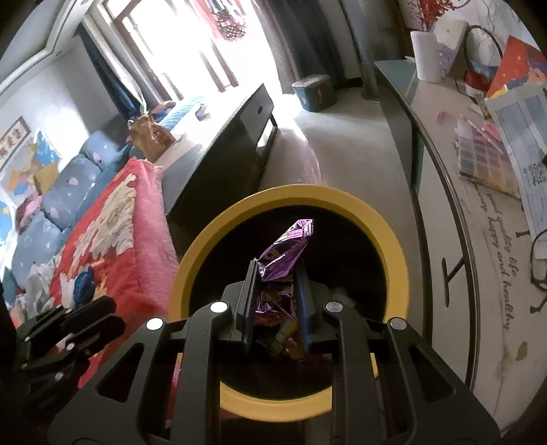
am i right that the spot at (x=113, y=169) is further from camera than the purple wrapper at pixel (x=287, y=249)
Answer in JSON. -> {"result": true}
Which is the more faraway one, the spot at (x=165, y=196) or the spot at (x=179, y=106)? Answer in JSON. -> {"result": "spot at (x=179, y=106)"}
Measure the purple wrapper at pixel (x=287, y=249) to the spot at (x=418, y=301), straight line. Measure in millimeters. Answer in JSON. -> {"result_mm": 646}
